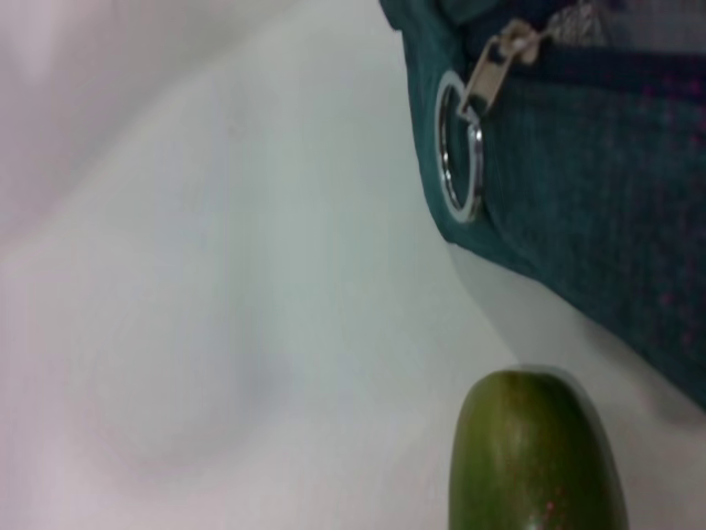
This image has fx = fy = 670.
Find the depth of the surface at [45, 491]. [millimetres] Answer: 221
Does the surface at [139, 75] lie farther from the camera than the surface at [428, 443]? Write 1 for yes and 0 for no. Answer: 1
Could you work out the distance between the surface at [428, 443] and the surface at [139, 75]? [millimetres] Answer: 165
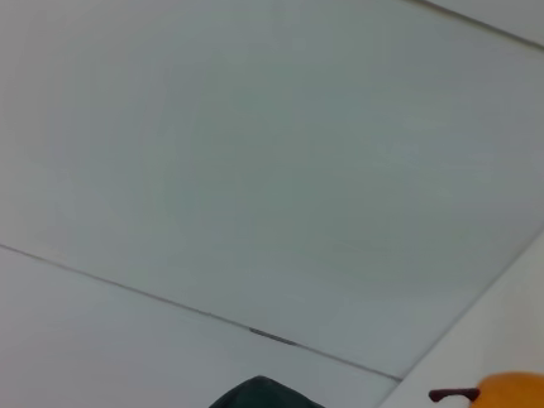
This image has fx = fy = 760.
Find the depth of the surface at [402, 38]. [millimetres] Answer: 431
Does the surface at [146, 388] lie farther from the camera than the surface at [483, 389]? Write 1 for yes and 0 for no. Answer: 1
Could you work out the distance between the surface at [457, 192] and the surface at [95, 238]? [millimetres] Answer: 298
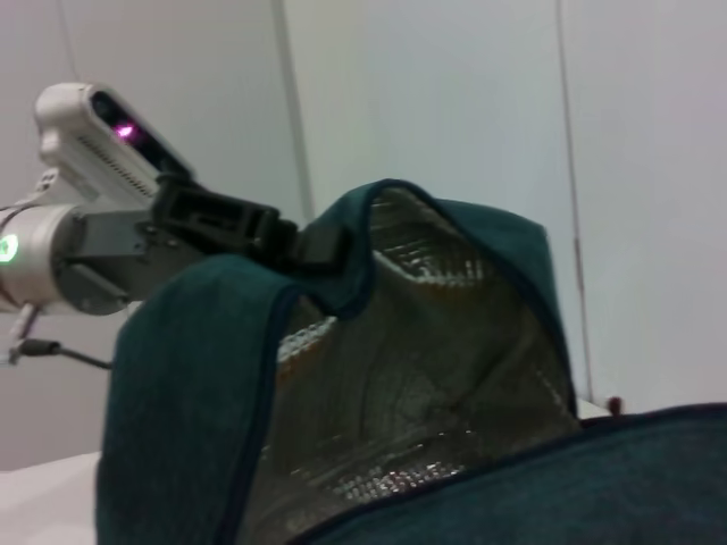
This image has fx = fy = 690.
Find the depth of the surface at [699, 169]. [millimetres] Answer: 439
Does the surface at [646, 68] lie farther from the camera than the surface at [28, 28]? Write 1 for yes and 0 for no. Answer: 0
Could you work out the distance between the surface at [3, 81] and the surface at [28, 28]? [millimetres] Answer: 103
